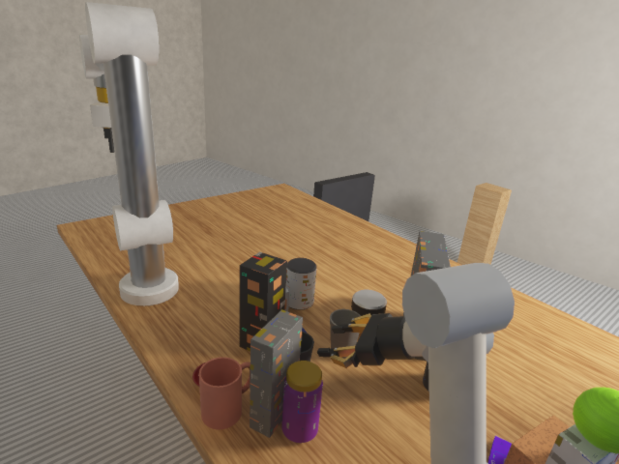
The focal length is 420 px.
Between the can @ (368, 303) and the mug @ (221, 398), the one closer to the camera is the mug.
The z-distance from the camera to the box @ (260, 294) is 0.797 metres.
Along the camera's viewing axis, the surface at (168, 247) is 1.265 metres out.
